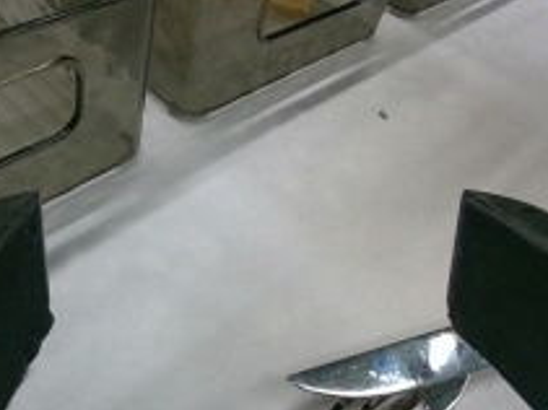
Estimate how far from the lens the point at (193, 333) is. Measure in mm.
~179 millimetres
I need to know if the point at (299, 99) is closer than 100 millimetres to the camera. (yes/no)
no
Which of the point at (227, 45) and the point at (105, 255) is at the front, depth-wise?
the point at (105, 255)
What's the camera depth reading for the point at (22, 60) (mm)?
~145 millimetres
What's the camera depth reading for the point at (364, 1) (mm)?
~291 millimetres
Check whether the distance from the camera to the point at (302, 271) is below 300 millimetres. (yes/no)
yes
For the log: distance between the point at (227, 45) and the point at (364, 1) (mm)?
~99 millimetres
Distance, the point at (22, 60) to the point at (105, 255) (mm)?
~73 millimetres
